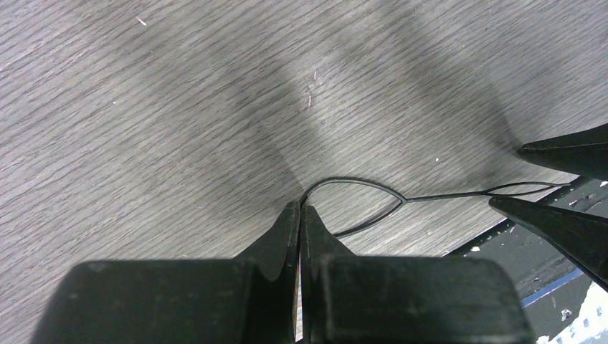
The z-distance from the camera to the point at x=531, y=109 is 6.2 inches.
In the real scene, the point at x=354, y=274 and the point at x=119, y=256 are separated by 5.7 inches, point to point.
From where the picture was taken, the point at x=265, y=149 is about 5.5 inches away.
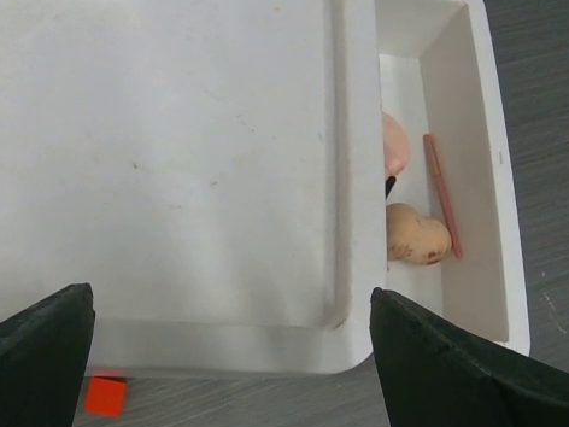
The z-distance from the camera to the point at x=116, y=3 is 8.3 inches.
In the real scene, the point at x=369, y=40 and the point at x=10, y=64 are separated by 5.6 inches, point to point.
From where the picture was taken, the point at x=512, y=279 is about 12.6 inches away.
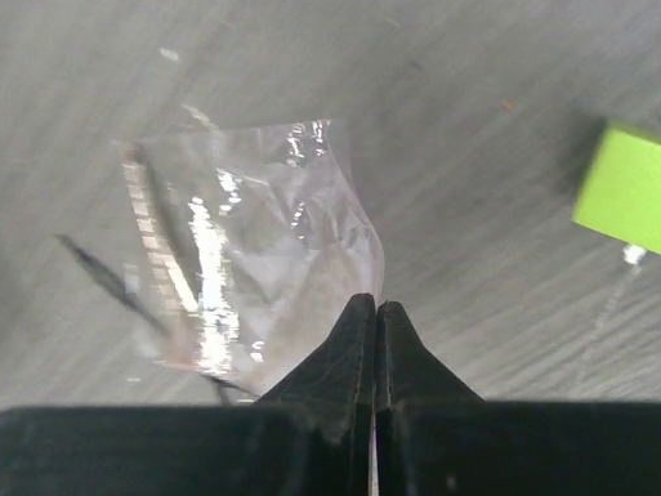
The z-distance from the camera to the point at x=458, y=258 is 6.8 inches.
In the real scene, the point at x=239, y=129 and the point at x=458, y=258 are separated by 3.4 inches, point to point.
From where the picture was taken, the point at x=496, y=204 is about 6.4 inches away.
